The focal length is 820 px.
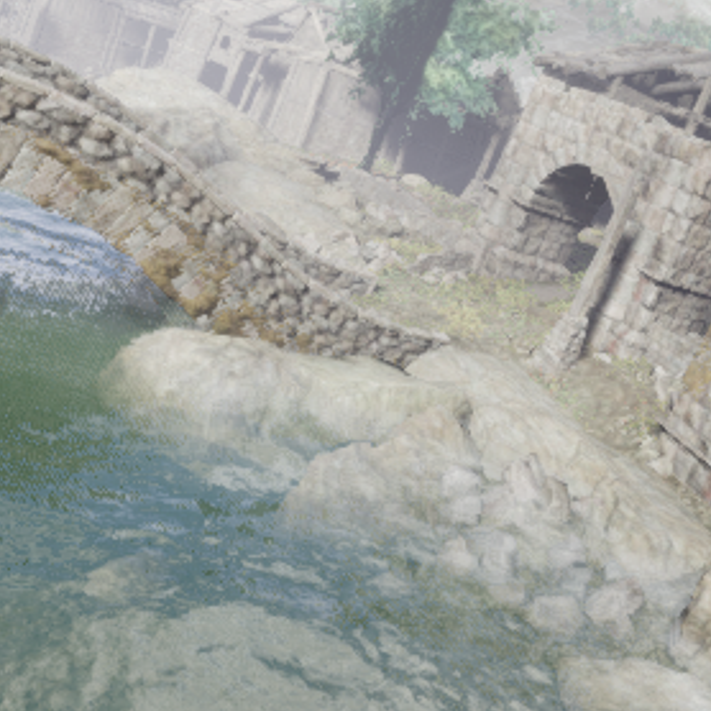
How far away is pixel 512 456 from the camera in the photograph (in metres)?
15.9

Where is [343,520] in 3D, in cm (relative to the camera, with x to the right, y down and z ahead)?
(-6, 246, 1348)

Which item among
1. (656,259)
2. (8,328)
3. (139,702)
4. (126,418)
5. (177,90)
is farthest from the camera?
(177,90)

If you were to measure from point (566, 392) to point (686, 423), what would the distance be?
3238 millimetres

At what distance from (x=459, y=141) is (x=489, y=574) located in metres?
40.7

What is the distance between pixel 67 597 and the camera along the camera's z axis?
1115 centimetres

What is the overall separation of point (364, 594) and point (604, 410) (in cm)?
801

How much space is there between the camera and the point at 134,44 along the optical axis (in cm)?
6850

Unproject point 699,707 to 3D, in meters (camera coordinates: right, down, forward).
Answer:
(4.36, 4.39, 10.40)

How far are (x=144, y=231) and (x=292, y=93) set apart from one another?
3635 centimetres

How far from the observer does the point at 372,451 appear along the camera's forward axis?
14.4 metres

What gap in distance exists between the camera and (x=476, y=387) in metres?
17.6

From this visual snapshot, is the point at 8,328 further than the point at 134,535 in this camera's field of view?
Yes

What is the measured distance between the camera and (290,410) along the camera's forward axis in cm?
1572

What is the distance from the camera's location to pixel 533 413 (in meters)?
16.8

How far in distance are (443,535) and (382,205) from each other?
19.6 meters

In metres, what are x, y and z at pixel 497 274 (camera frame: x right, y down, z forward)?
(4.28, -2.44, 24.18)

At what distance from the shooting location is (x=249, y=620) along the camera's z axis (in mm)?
11387

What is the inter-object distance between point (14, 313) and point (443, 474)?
9.24 m

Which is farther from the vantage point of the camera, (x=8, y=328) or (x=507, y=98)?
(x=507, y=98)

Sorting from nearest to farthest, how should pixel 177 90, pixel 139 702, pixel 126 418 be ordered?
1. pixel 139 702
2. pixel 126 418
3. pixel 177 90

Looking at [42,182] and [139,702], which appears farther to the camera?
[42,182]

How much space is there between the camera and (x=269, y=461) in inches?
588
